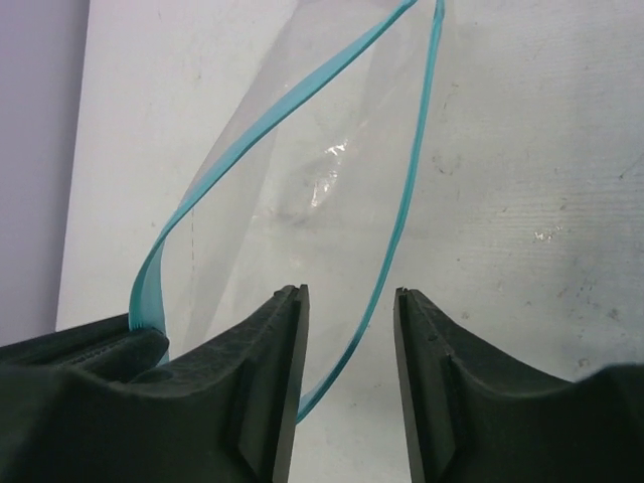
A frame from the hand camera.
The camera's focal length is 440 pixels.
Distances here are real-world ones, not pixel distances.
The segment joining point x=67, y=220 and point x=108, y=301 has a length of 0.175 meters.
Of point x=249, y=396 and point x=148, y=345, the one in front from the camera's view is point x=249, y=396.
The distance from point x=396, y=208 to point x=496, y=314 is 0.109 meters.
Straight-line distance, point x=249, y=396 to point x=517, y=176: 0.263 meters.
Point x=108, y=301 and point x=396, y=208 differ in depth, and the closer of them is point x=396, y=208.
Between point x=67, y=220 and point x=496, y=314, the lens is nearest to point x=496, y=314.
